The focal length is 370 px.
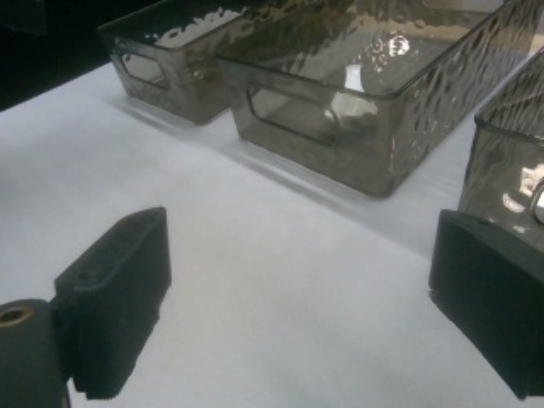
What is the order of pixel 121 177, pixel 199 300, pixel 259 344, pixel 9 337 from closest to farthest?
pixel 9 337, pixel 259 344, pixel 199 300, pixel 121 177

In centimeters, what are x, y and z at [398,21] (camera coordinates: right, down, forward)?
(14.7, -21.2, 43.0)

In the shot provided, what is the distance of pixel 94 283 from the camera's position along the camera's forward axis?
66 mm

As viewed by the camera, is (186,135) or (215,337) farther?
(186,135)

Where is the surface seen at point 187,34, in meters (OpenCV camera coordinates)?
(-0.108, -0.216, 0.469)

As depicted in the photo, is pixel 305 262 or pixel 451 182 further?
pixel 451 182

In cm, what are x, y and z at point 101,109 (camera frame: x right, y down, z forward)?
(-19.9, -11.0, 42.4)

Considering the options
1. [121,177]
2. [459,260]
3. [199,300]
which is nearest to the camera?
[459,260]

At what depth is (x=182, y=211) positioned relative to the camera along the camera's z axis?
10.78 inches

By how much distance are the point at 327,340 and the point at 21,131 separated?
41.8 centimetres

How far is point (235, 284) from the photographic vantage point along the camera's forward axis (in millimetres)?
219

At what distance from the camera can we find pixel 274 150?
300 mm

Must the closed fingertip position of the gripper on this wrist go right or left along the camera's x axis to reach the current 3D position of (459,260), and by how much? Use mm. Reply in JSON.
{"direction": "right", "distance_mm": 35}

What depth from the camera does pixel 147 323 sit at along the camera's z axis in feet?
0.279

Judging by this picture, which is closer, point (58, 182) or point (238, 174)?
point (238, 174)

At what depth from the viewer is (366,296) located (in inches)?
7.88

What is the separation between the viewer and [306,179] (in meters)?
0.278

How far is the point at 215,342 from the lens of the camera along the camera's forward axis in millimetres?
195

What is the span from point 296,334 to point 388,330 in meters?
0.046

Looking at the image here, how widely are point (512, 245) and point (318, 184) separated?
7.87 inches

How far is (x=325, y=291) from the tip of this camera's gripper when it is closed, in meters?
0.105

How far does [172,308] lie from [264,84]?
160 mm

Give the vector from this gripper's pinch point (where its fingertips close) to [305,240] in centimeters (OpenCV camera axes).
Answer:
(1.4, 1.5, 12.2)

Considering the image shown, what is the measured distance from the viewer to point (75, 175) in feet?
1.087

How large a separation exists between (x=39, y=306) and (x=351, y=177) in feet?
0.702

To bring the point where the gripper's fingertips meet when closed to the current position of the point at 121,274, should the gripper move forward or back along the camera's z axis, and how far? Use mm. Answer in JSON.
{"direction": "back", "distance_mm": 41}

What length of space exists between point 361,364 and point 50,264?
0.713ft
